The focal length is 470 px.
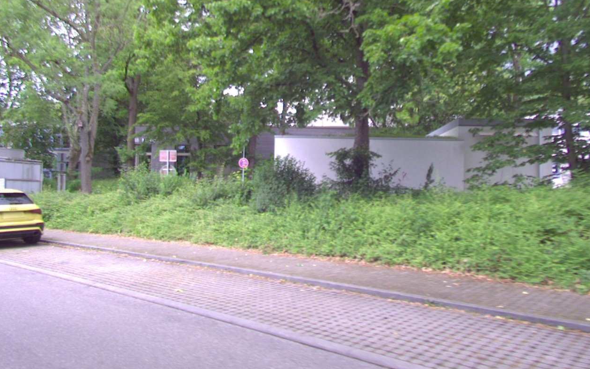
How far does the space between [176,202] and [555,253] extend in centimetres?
1007

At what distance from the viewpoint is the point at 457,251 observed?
779 centimetres

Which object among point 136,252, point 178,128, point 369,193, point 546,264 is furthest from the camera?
point 178,128

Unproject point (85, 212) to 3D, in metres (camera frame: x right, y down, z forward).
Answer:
(-6.88, 0.90, 15.50)

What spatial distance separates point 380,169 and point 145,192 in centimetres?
783

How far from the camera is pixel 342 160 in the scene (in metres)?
16.0

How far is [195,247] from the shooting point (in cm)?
1073

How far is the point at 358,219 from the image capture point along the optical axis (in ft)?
31.4

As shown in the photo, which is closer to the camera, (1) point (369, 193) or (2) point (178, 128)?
(1) point (369, 193)

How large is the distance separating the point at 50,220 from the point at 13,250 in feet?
18.0

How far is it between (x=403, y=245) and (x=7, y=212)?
363 inches

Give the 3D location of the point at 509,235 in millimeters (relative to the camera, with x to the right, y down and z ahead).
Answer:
(3421, 783, 7441)

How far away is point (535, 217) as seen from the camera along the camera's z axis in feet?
24.8

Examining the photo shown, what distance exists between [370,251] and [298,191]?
4.84 meters

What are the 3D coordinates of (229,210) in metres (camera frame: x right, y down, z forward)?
(-1.62, 0.62, 11.72)

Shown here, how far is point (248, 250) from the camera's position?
10051 millimetres

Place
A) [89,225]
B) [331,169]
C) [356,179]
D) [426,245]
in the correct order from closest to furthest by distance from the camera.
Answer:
[426,245], [356,179], [89,225], [331,169]

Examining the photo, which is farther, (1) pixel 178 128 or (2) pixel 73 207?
(1) pixel 178 128

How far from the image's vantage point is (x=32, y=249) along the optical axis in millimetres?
11144

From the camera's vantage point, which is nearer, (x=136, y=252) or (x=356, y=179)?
(x=136, y=252)

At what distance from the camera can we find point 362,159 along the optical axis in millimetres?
14025

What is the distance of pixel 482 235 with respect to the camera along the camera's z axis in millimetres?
7631

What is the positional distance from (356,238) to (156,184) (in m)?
8.50
